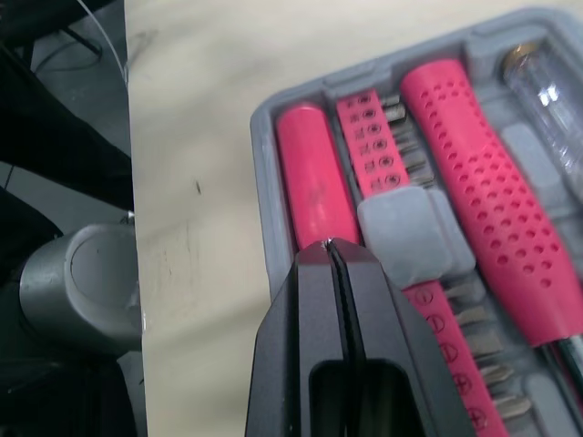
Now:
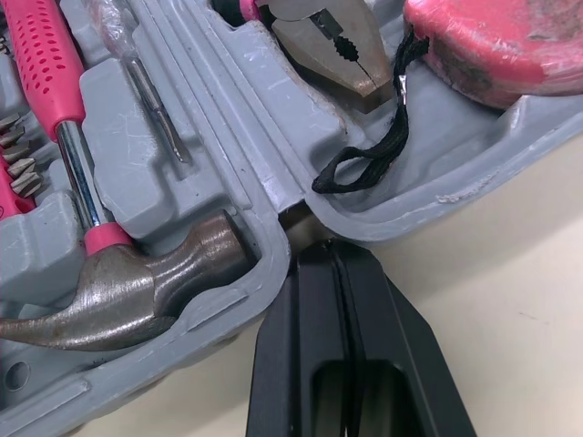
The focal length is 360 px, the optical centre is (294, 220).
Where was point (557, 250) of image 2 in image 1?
out of view
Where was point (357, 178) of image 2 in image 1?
out of view
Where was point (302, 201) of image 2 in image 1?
out of view
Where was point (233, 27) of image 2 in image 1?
out of view
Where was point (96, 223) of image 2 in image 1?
out of view
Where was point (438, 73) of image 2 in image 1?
out of view
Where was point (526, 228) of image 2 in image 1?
out of view
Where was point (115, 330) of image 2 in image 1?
out of view
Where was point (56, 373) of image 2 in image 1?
out of view
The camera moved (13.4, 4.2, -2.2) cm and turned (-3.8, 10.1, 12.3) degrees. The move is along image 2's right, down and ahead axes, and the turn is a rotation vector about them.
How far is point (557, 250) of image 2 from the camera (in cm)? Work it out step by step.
In image 1: out of view, so can't triangulate
Estimated depth ≈ 8.7 cm
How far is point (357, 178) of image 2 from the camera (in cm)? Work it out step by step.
In image 1: out of view, so can't triangulate
Estimated depth ≈ 9.6 cm
